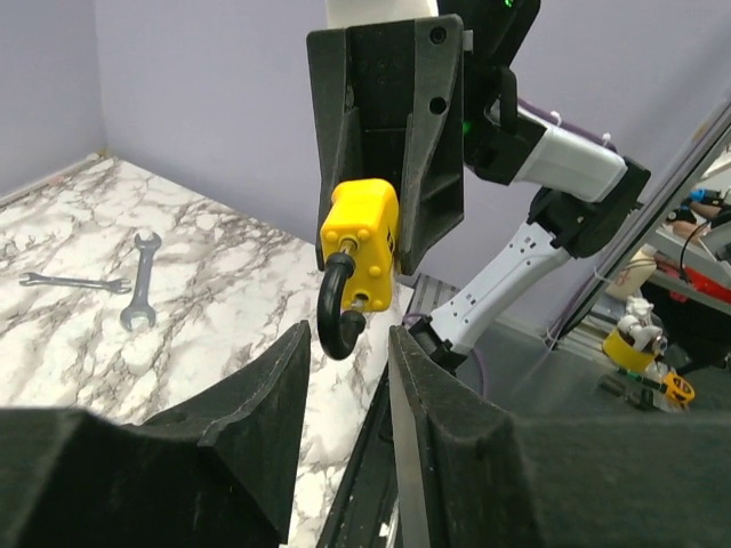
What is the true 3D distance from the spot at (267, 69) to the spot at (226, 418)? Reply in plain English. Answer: The distance from the spot at (267, 69) to the spot at (226, 418) is 0.836 m.
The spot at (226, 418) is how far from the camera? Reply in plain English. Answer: From where the picture was taken, the spot at (226, 418) is about 0.074 m away.
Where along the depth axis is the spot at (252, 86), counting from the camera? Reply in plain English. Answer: The estimated depth of the spot at (252, 86) from the camera is 0.818 m.
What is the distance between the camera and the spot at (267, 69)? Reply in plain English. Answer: The distance from the camera to the spot at (267, 69) is 0.792 m.
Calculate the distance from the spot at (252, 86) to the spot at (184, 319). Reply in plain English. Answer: A string stretched from the spot at (252, 86) to the spot at (184, 319) would measure 0.441 m.
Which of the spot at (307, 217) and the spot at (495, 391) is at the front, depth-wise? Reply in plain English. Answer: The nearer to the camera, of the spot at (307, 217) and the spot at (495, 391), is the spot at (495, 391).
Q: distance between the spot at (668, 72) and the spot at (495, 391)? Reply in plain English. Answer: Measured in 3D, the distance from the spot at (668, 72) to the spot at (495, 391) is 0.551 m.
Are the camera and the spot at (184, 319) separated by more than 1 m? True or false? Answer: false
